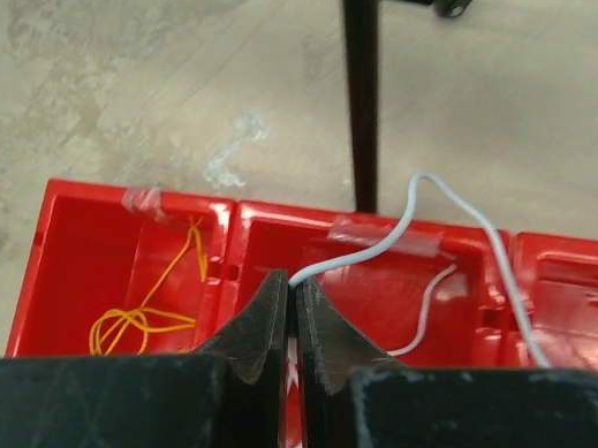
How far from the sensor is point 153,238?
30.6 centimetres

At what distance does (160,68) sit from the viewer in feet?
1.129

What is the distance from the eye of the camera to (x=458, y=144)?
266 millimetres

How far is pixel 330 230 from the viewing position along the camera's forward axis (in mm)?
197

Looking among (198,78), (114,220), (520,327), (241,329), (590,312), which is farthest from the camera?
(198,78)

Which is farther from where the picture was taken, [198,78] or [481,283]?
[198,78]

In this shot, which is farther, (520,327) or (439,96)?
(439,96)

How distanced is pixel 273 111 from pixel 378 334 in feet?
0.527

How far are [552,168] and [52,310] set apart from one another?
0.291 m

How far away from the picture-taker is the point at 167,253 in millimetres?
306

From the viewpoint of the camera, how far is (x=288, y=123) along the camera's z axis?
0.302 m

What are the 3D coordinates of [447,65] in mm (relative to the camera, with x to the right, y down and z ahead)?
(91, -97, 276)

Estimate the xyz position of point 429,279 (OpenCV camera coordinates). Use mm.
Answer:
(73, 31, 253)

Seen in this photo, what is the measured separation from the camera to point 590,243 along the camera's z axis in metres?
0.167

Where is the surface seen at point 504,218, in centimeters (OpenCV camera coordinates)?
(11.4, -0.3, 25.1)

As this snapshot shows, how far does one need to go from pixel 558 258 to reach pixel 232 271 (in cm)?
13.4

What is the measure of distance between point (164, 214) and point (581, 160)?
0.733 feet

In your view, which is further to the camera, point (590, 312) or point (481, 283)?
point (590, 312)

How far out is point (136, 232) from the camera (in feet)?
0.992

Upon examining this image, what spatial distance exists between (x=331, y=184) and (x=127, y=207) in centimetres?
12.2

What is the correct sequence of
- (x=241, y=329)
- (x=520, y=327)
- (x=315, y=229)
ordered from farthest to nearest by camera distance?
(x=315, y=229)
(x=520, y=327)
(x=241, y=329)

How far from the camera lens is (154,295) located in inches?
11.91
